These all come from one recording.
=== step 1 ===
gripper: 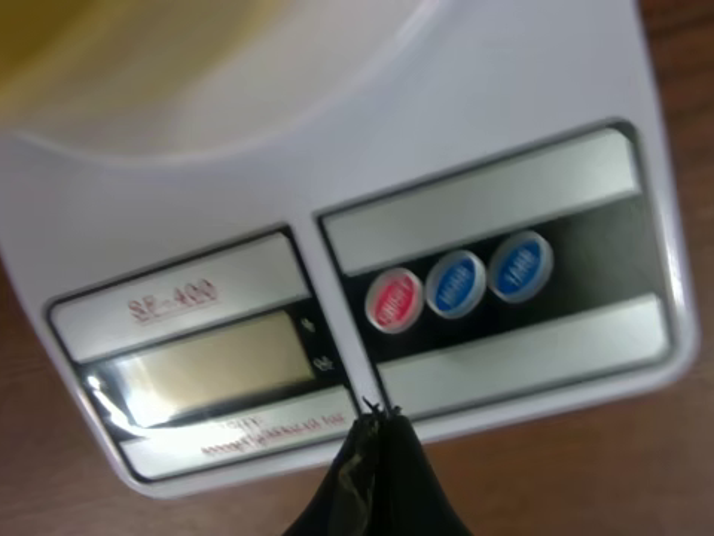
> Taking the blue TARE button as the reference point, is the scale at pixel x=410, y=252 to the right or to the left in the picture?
left
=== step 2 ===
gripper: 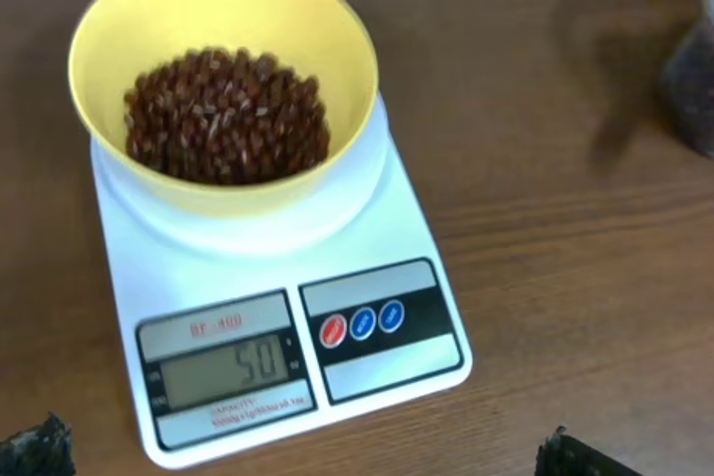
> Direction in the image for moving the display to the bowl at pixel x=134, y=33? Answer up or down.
up
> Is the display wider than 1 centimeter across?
yes
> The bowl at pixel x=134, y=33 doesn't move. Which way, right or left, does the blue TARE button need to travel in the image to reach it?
left
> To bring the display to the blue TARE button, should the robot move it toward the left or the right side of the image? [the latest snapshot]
right
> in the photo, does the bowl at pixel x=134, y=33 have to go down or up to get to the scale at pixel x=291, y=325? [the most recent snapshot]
down
